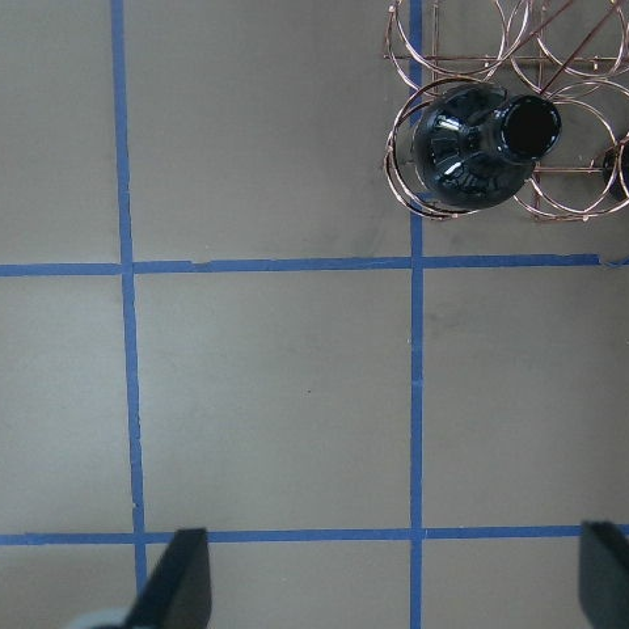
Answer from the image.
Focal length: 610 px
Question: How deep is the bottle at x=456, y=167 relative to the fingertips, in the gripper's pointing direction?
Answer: 0.19 m

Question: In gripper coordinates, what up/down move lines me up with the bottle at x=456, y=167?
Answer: up 0.12 m

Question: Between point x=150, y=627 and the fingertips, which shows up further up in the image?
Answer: the fingertips

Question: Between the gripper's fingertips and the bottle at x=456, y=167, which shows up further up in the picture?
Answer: the bottle at x=456, y=167

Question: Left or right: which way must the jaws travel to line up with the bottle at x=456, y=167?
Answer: right

